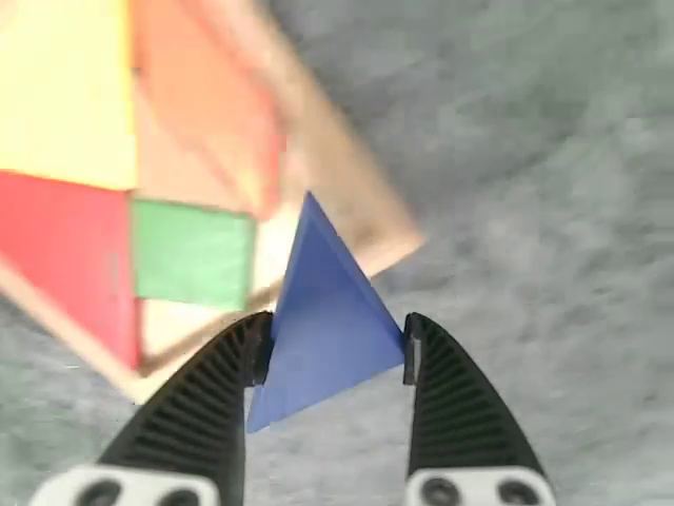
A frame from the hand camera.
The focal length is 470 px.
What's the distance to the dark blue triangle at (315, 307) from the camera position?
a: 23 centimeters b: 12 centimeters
b
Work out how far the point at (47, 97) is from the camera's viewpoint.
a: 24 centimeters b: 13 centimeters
b
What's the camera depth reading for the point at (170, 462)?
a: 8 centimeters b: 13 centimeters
a
